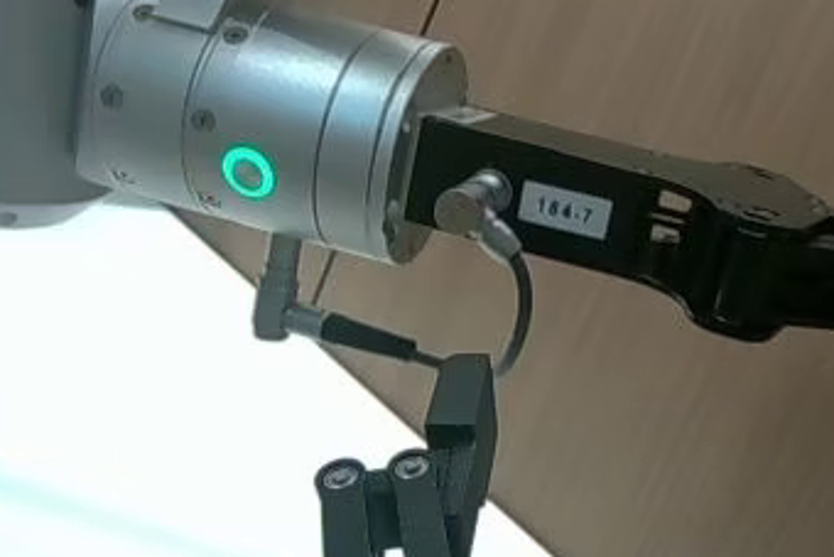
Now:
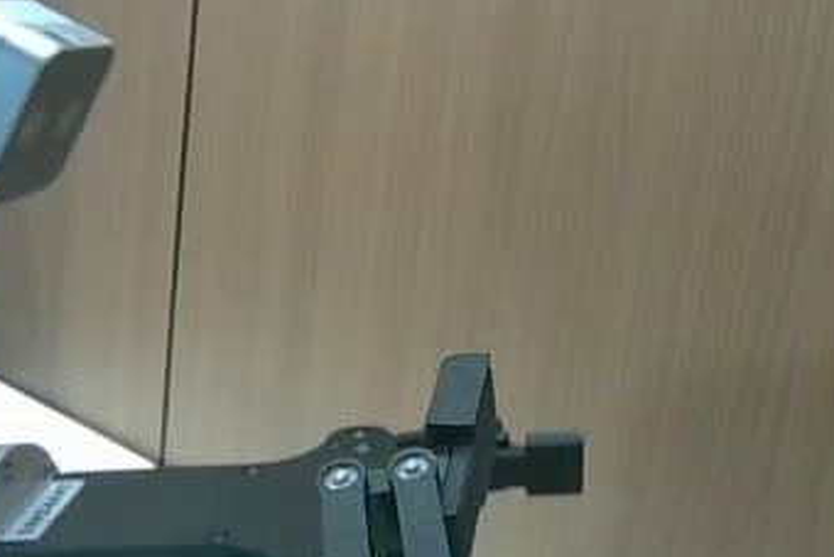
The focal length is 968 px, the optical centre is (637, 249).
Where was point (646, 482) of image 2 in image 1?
[788, 455]
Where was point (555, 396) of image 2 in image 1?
[721, 354]
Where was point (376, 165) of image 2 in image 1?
[603, 109]
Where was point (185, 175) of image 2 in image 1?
hidden
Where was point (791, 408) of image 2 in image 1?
out of view
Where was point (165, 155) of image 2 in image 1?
hidden
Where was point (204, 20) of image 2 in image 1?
out of view
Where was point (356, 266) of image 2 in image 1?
hidden
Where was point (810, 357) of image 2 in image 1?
out of view
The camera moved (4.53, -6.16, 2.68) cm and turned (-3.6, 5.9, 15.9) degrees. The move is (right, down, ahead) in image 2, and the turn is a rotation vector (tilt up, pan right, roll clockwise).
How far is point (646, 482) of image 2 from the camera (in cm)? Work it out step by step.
Match in image 1: (788, 455)
Lens distortion: small
With the camera's turn undone = (788, 455) rotated by (3.6, -5.9, -15.9) degrees = (728, 356)
Shift in y = 356 - 482 = -126 px
Pixels from centre = 356 - 249 = 107 px
Depth = (focal length · move down - pixels from centre · move ahead) / shift = (968 · (-6.16) - 107 · 2.68) / (-126) = (-5962.88 - 286.76) / (-126) = -6249.64 / (-126) = 49.6 cm
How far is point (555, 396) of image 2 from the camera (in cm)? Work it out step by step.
Match in image 1: (721, 354)
Lens distortion: small
With the camera's turn undone = (721, 354) rotated by (3.6, -5.9, -15.9) degrees = (639, 280)
Shift in y = 280 - 396 = -116 px
Pixels from centre = 280 - 249 = 31 px
Depth = (focal length · move down - pixels from centre · move ahead) / shift = (968 · (-6.16) - 31 · 2.68) / (-116) = (-5962.88 - 83.08) / (-116) = -6045.96 / (-116) = 52.1 cm
